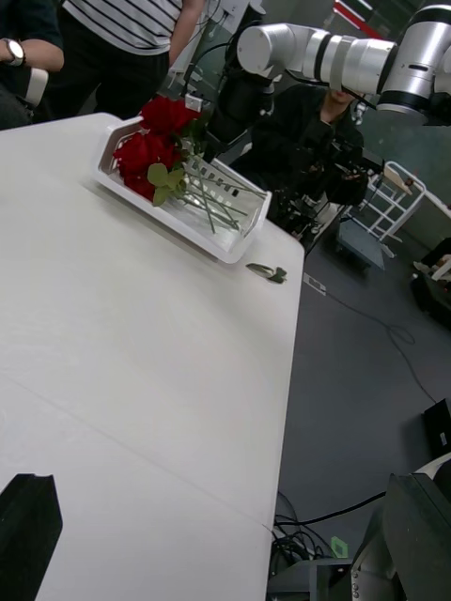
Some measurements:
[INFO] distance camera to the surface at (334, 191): 1184 mm
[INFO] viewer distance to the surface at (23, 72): 1112 mm
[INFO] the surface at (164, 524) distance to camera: 387 mm
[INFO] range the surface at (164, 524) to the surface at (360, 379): 2073 mm
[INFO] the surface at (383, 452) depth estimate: 1888 mm
